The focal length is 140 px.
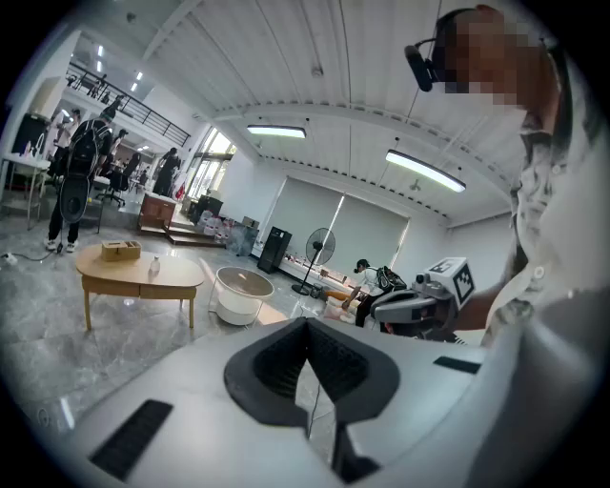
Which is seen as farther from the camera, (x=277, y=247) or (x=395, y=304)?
(x=277, y=247)

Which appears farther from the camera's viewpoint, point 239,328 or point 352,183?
point 352,183

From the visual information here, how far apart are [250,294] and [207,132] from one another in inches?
349.32

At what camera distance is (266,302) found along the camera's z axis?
2.096 meters

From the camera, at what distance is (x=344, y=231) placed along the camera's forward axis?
360.0cm

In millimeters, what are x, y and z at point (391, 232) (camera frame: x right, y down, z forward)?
(2194, -354, 3328)

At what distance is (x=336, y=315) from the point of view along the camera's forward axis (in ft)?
7.165

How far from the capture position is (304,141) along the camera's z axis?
262.9 centimetres

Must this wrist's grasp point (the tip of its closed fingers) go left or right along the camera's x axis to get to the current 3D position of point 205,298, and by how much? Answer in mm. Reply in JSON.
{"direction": "left", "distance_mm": 1217}

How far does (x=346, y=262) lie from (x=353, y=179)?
2133 millimetres

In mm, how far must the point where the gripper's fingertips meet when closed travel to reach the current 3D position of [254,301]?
1382

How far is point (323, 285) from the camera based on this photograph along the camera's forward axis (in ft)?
11.621

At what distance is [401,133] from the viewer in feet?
4.591

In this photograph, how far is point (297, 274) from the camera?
146.03 inches

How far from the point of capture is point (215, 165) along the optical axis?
5.072m

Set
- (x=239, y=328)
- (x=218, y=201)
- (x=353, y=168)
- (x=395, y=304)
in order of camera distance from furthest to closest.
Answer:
(x=218, y=201) > (x=353, y=168) > (x=239, y=328) > (x=395, y=304)

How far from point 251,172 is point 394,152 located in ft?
13.464

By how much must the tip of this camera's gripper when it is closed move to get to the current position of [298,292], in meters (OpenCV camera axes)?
(-0.129, 0.930, 2.878)

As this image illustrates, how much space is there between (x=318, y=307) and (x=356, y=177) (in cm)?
315.1

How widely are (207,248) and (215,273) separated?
1.183 m

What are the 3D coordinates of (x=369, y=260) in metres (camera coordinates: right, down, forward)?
(1.619, 0.367, 3.420)

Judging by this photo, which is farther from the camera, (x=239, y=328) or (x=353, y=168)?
(x=353, y=168)

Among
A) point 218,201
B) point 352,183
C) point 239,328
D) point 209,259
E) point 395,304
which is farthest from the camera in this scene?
point 218,201

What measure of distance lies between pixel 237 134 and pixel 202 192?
3.373 meters

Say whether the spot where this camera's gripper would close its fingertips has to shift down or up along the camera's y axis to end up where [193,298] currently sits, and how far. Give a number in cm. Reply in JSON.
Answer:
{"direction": "down", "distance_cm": 37.1}

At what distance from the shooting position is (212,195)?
12.467 feet

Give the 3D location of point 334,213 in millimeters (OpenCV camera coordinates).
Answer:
(777, -870, 3698)
